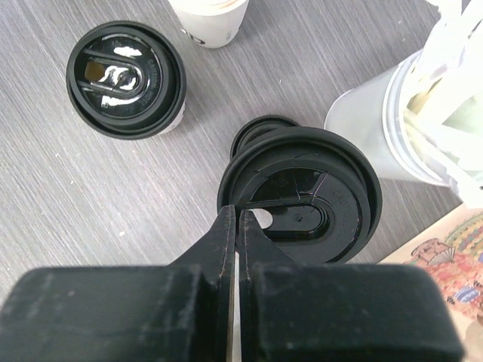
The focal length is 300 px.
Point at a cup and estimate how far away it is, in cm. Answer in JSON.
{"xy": [210, 22], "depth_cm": 24.3}
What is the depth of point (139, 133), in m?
0.23
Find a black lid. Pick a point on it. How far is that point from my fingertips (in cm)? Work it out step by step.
Where the fingertips would meet: pixel (237, 216), depth ≈ 14.9 cm
Black lid: pixel (126, 77), depth ≈ 21.3 cm
Forward = object depth − fingertip depth = 21.3 − 14.9 = 6.4 cm
Right of the fingertips ≈ -8.2 cm
Down from the fingertips ≈ -9.3 cm
Distance = √(forward² + right² + down²) = √(6.4² + (-8.2)² + (-9.3)²) = 14.0 cm
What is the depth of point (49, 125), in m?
0.33
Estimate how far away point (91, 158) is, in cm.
33.2
